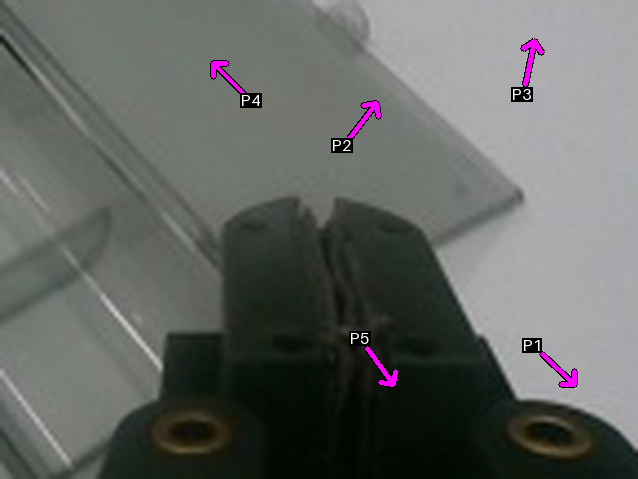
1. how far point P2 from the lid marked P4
about 5.9 cm
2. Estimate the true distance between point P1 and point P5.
about 23.1 cm
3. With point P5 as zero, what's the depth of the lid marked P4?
about 25.7 cm
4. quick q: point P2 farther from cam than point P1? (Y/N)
Y
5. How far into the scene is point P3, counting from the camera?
about 37.8 cm
